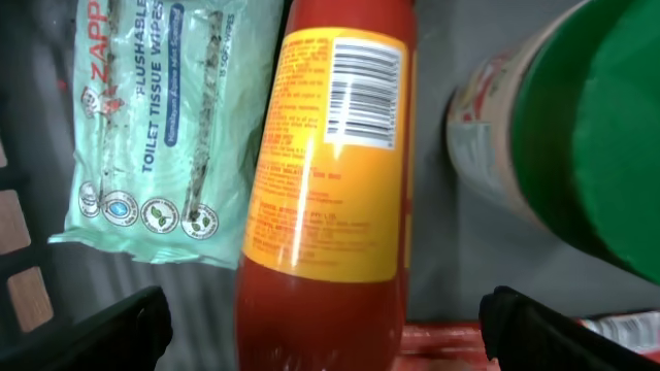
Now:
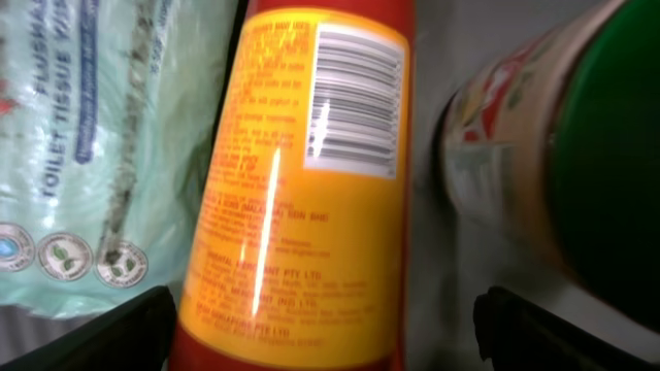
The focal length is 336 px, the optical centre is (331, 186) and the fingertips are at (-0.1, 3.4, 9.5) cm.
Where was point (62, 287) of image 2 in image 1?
[158, 238]
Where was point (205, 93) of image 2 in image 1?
[259, 89]
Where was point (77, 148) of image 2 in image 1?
[167, 134]
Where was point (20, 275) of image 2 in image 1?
[129, 229]
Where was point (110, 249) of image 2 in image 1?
[192, 210]
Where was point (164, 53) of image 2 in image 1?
[229, 60]
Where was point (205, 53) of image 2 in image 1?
[259, 58]
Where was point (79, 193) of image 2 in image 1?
[169, 168]
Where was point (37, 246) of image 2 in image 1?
[140, 208]
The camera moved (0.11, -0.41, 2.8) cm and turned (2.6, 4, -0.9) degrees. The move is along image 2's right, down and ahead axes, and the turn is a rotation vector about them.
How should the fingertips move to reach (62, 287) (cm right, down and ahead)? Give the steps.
Match in image 1: (158, 238)
Lens distortion: small
With the camera's turn undone = (158, 238) rotated by (-2.6, -4, 0.9) degrees = (125, 253)
Shift in x = 125 − 62 = 63 px
Pixels from centre = 125 − 331 = -206 px
Depth = (focal length × move right − pixels from centre × move ahead) / shift = (336 × 0.11 − (-206) × 2.8) / 63 = (36.96 − (-576.8)) / 63 = 613.76 / 63 = 9.7 cm
Right of the camera = (x − centre x) × depth / focal length = (62 − 331) × 9.7 / 336 = -7.8 cm
Down from the camera = (y − centre y) × depth / focal length = (287 − 186) × 9.7 / 336 = 2.9 cm
From the fingertips = (right, down, depth) − fingertips = (-7.8, 2.9, 9.7) − (-0.1, 3.4, 9.5) = (-7.7, -0.5, 0.2) cm
Between the fingers? no
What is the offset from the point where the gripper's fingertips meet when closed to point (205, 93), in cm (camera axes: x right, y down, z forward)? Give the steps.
Match in image 1: (259, 89)
Lens distortion: small
With the camera's turn undone = (259, 89) rotated by (-2.6, -4, 0.9) degrees = (237, 102)
Shift in x = 237 − 205 = 32 px
Pixels from centre = 237 − 331 = -94 px
Depth = (focal length × move right − pixels from centre × move ahead) / shift = (336 × 0.11 − (-94) × 2.8) / 32 = (36.96 − (-263.2)) / 32 = 300.16 / 32 = 9.4 cm
Right of the camera = (x − centre x) × depth / focal length = (205 − 331) × 9.4 / 336 = -3.5 cm
Down from the camera = (y − centre y) × depth / focal length = (93 − 186) × 9.4 / 336 = -2.6 cm
From the fingertips = (right, down, depth) − fingertips = (-3.5, -2.6, 9.4) − (-0.1, 3.4, 9.5) = (-3.4, -6.0, -0.1) cm
Between the fingers? no
